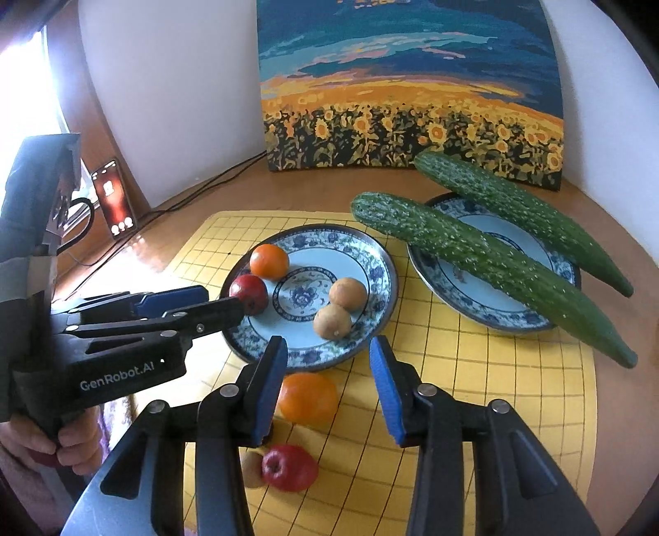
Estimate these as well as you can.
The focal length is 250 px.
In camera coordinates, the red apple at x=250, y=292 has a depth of 18.6 cm.
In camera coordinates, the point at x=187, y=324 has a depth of 11.4 cm.
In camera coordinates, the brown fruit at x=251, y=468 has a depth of 10.8 cm.
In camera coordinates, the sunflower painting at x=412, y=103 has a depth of 28.5 cm.
